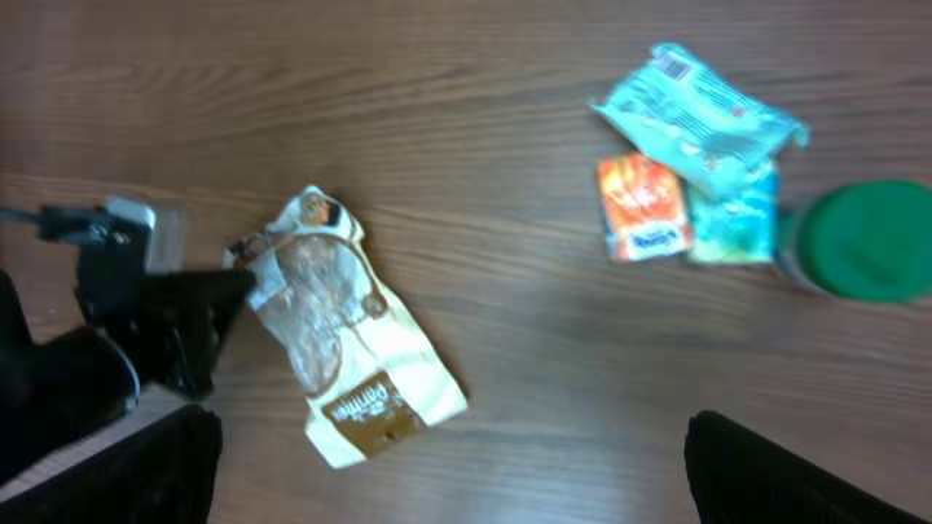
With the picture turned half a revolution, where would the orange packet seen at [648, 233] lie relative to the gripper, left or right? Left
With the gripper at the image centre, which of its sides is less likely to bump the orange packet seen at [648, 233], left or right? Left
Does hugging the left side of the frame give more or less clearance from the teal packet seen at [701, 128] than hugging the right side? More
